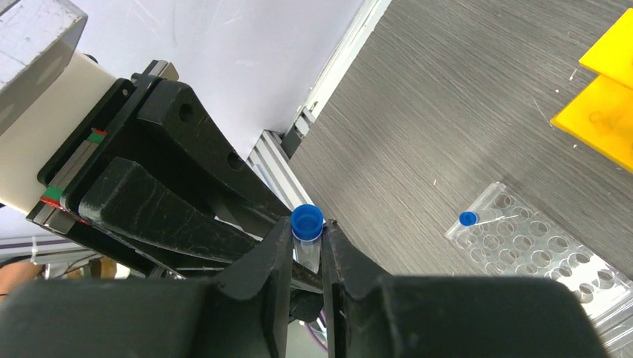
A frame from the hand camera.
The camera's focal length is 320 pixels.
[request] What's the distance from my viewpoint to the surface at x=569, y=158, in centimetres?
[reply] about 29.9 centimetres
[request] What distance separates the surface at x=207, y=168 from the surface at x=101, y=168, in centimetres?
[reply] about 3.8 centimetres
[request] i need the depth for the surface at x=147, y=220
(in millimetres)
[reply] about 115 millimetres
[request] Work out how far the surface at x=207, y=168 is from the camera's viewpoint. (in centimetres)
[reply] about 13.6 centimetres
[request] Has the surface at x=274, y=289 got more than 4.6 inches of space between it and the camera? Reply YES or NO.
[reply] NO
